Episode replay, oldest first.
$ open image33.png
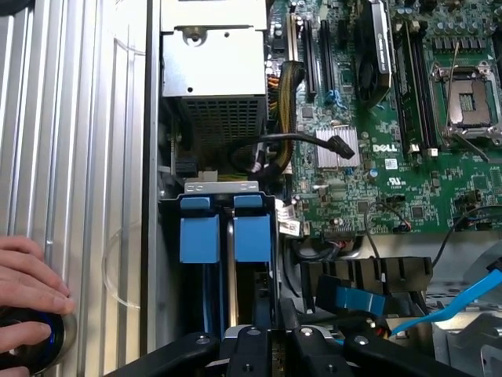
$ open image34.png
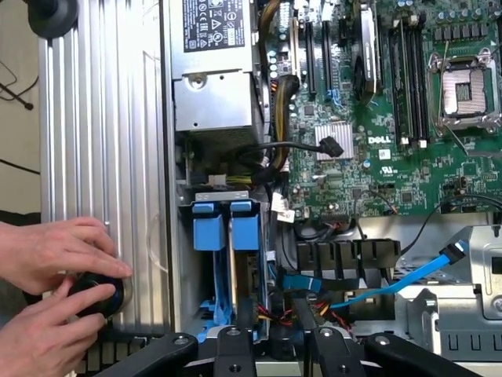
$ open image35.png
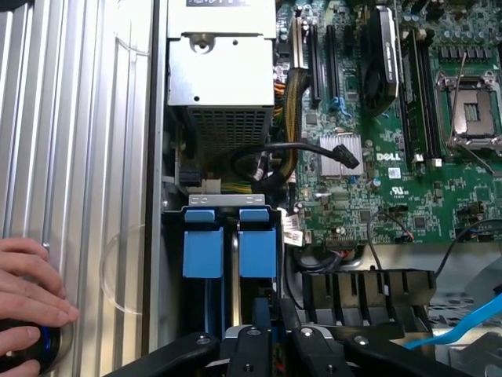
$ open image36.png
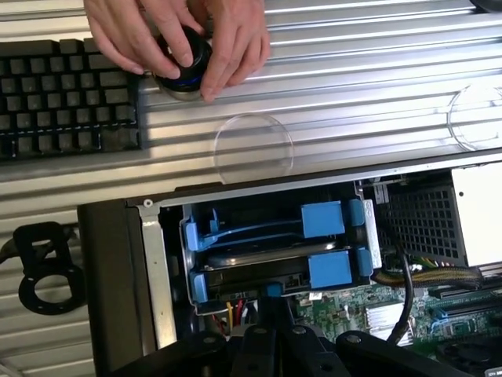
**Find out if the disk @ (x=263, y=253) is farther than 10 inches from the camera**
No

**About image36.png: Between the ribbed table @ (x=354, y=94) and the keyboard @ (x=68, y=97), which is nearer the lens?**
The keyboard

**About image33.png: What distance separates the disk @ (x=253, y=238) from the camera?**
7.1 inches

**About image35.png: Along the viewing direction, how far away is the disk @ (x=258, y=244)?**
7.0 inches

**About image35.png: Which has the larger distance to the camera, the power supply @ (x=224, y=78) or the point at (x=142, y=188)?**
The point at (x=142, y=188)

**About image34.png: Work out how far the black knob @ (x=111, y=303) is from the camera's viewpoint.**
15.5 inches

